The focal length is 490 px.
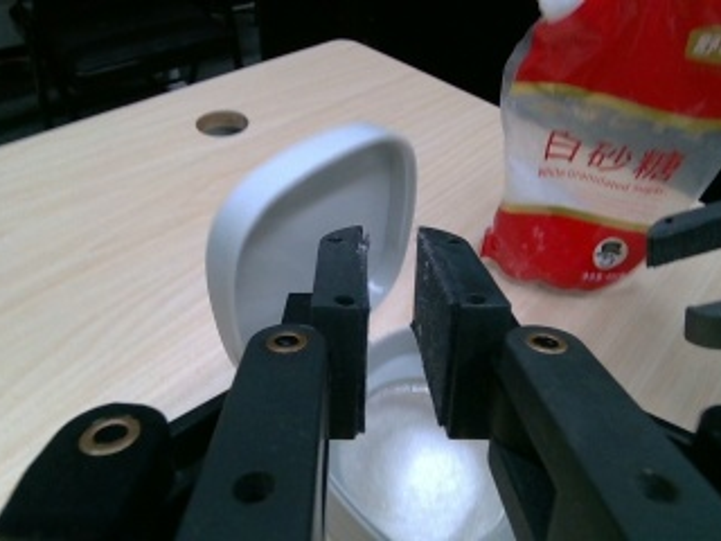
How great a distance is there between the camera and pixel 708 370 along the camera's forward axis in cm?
31.0

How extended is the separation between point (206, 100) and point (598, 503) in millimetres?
518

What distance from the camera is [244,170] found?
41.7 centimetres

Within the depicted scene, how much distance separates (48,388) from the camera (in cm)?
26.3

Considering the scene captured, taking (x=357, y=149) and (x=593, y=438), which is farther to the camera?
(x=357, y=149)

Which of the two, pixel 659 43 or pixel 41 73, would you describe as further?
pixel 41 73

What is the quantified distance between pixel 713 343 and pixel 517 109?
153mm

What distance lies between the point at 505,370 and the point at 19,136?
184.0 centimetres

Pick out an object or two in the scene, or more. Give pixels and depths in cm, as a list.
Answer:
- bag (636, 136): 26.1 cm
- lid (287, 222): 13.2 cm

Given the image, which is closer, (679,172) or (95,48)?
(679,172)

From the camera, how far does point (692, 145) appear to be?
0.261m

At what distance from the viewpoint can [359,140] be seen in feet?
0.426

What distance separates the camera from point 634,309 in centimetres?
34.1

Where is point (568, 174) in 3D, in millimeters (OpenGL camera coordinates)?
(125, 57, -293)

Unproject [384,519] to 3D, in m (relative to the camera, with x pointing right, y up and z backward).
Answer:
(0.008, -0.084, -0.163)

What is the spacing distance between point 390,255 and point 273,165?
7.2cm

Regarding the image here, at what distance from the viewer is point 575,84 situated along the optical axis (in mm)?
250

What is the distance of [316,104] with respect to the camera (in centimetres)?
50.6
